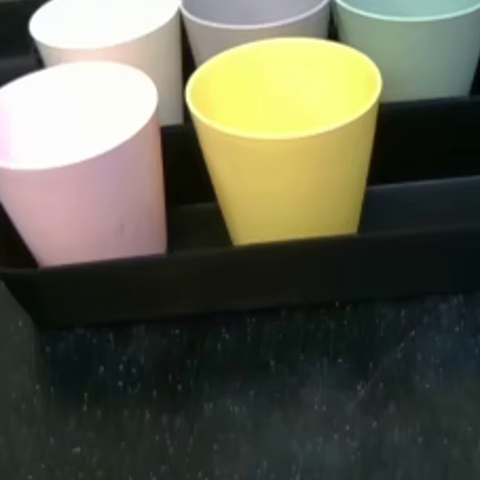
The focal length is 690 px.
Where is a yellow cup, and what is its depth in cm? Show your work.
Position in the image: (282, 94)
Endpoints: (278, 38), (299, 238)
Size in pixels = sqrt((299 - 278)^2 + (238 - 38)^2) = 201 px
Physical size: about 8.6 cm
Distance from the camera = focal length * physical size / size in pixels = 690 * 8.6 / 201 = 29.5 cm
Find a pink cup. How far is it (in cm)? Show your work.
Position in the image: (62, 130)
Endpoints: (56, 66), (76, 262)
Size in pixels = sqrt((76 - 56)^2 + (262 - 66)^2) = 197 px
Physical size: about 8.2 cm
Distance from the camera = focal length * physical size / size in pixels = 690 * 8.2 / 197 = 28.7 cm
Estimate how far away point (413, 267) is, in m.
0.272
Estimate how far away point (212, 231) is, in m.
0.337
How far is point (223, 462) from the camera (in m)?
0.235
